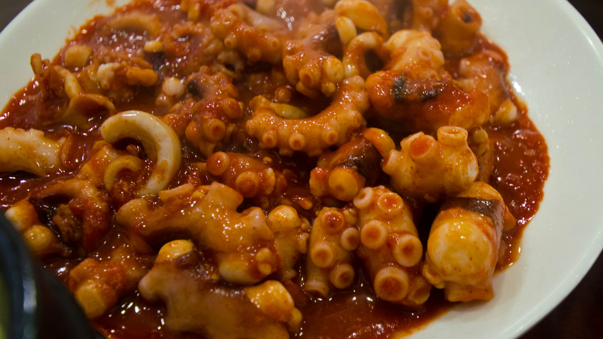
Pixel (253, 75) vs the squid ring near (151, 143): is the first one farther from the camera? Yes
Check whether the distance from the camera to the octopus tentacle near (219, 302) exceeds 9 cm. Yes
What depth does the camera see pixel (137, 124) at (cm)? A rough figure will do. About 21 cm
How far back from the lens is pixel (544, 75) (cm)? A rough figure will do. About 26 cm
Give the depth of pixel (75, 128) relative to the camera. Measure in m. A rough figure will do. About 0.24 m
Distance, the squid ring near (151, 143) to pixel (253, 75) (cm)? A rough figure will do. About 6 cm
